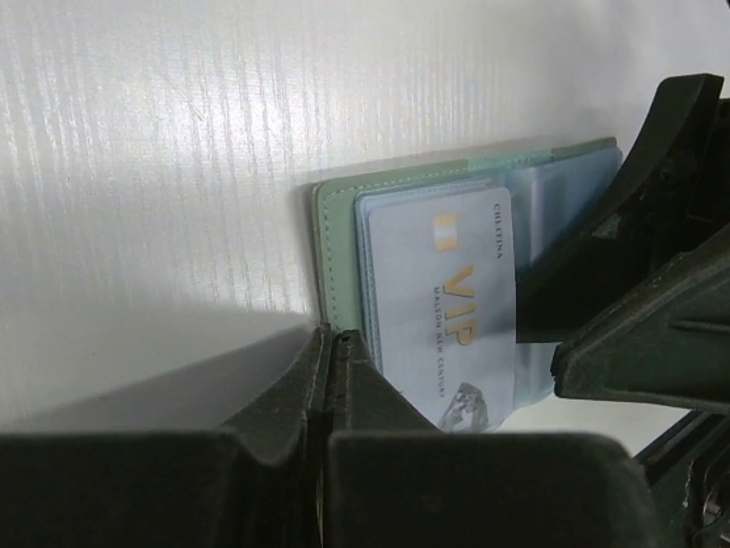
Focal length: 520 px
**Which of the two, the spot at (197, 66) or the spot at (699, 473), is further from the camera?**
The spot at (699, 473).

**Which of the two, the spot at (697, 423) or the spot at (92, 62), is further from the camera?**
The spot at (697, 423).

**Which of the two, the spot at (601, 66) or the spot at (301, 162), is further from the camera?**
The spot at (601, 66).

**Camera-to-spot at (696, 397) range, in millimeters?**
~145 mm.

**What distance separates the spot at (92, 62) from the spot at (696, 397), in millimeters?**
~176 mm.

